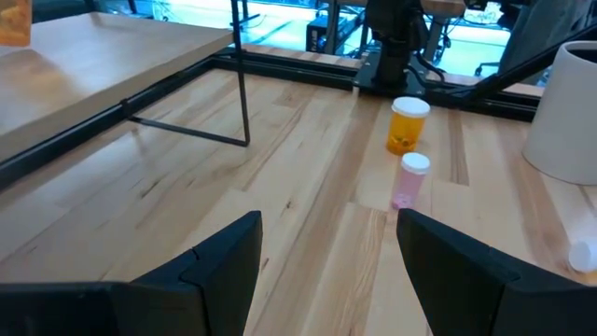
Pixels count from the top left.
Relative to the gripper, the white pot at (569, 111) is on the right.
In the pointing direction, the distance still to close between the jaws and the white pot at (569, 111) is 248 mm.
